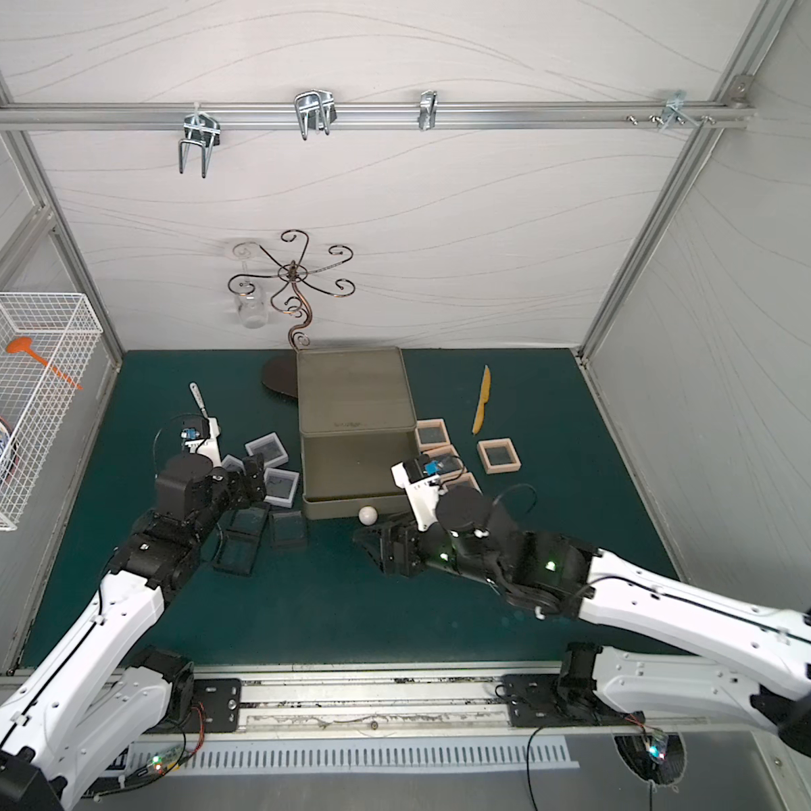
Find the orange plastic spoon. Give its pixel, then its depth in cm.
(21, 345), 80.5 cm
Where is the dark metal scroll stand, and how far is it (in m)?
(288, 299), 0.860 m
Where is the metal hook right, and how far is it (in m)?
(674, 109), 0.779 m
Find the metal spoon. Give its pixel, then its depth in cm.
(194, 388), 116.0 cm
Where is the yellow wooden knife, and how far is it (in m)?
(486, 377), 1.193 m
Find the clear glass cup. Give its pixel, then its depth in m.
(252, 315), 1.055 m
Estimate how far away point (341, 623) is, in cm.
83.4
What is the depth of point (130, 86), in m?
0.81
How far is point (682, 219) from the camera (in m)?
0.95
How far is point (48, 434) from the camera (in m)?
0.68
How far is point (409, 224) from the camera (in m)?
0.99
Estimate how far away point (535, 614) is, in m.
0.51
